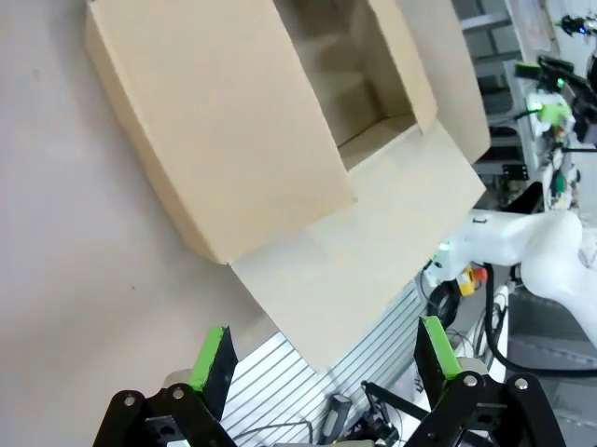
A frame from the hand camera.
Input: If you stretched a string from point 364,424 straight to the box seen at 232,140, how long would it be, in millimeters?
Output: 790 mm
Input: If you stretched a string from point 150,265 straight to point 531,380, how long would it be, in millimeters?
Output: 347 mm
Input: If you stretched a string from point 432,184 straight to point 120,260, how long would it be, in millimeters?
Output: 369 mm
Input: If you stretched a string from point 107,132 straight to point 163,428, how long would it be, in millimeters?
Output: 301 mm
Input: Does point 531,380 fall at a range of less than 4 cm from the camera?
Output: no
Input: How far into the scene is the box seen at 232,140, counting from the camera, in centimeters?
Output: 23.9 cm
